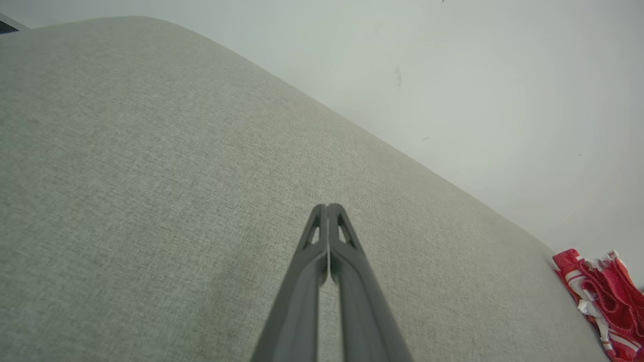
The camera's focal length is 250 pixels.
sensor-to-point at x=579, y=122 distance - 57.9 cm
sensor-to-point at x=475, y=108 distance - 59.1 cm
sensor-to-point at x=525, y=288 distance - 30.5 cm
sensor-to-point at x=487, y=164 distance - 67.7 cm
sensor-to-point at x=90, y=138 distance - 16.2 cm
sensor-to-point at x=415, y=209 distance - 29.3 cm
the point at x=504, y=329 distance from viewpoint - 23.4 cm
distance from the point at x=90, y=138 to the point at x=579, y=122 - 91.7 cm
